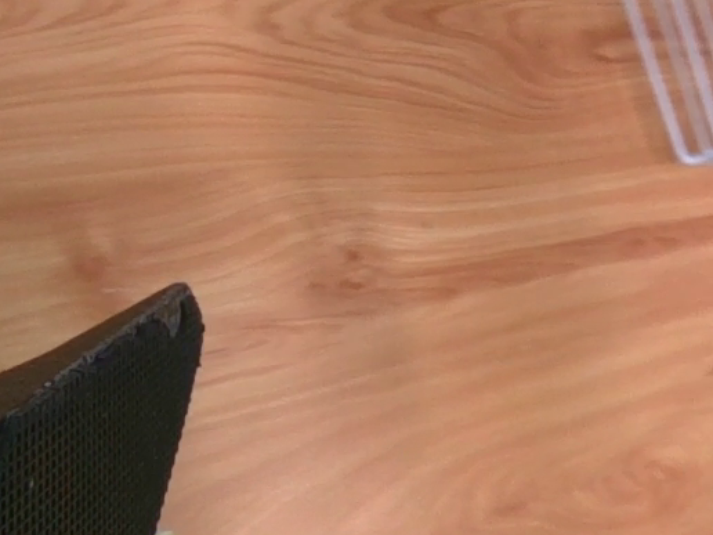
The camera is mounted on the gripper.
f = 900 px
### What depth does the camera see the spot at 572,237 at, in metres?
0.385 metres

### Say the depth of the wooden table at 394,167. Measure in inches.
14.0 inches

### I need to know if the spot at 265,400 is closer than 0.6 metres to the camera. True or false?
True

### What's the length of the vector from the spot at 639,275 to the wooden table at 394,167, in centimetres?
12.8 centimetres

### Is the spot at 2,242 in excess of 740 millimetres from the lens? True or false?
False

